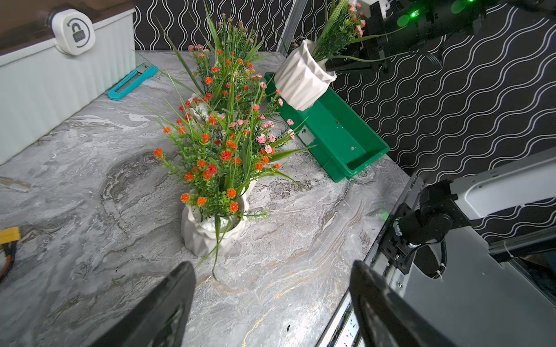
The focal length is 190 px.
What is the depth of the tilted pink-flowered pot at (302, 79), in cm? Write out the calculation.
Real span ≈ 8.4 cm
Opposite edges: (286, 59), (323, 94)
Span in pixels = √((323 - 286)² + (94 - 59)²) = 51 px
Depth = focal length × real span / span in pixels = 190 × 8.4 / 51 = 31.3 cm
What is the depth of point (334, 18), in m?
0.296
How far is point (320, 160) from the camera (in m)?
0.516
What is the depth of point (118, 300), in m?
0.229
